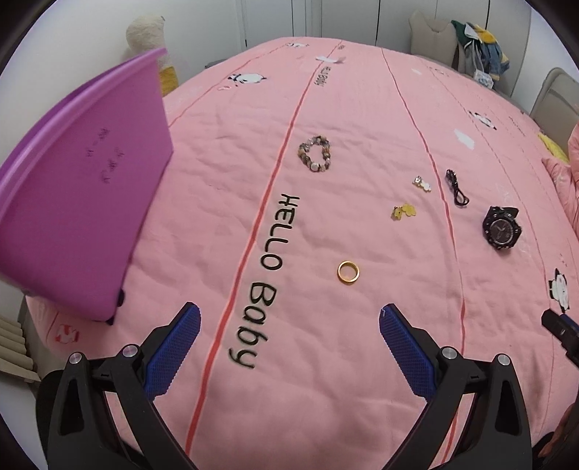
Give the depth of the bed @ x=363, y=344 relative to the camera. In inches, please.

6.9

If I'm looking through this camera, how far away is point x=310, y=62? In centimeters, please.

59.3

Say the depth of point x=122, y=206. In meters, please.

0.195

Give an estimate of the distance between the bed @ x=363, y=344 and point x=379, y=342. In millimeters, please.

16

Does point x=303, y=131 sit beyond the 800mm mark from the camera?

Nope

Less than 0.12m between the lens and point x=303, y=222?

Nope

